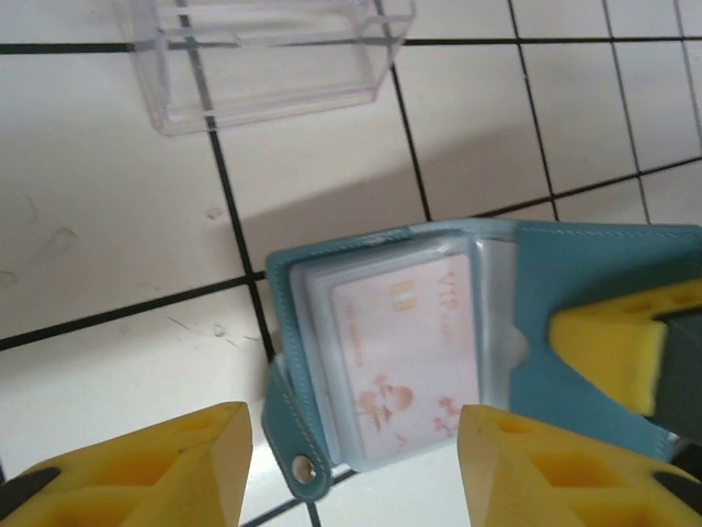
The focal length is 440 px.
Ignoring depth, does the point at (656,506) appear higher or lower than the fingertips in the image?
Lower
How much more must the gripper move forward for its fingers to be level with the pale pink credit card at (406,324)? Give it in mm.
72 mm
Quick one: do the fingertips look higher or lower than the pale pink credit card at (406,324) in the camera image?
Lower
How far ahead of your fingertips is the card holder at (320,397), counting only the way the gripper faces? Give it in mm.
63 mm
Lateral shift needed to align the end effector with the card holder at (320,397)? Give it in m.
Left by 0.013 m
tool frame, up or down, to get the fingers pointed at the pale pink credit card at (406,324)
Down
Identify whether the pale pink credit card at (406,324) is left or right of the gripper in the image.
Right
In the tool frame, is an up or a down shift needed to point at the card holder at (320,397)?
Down
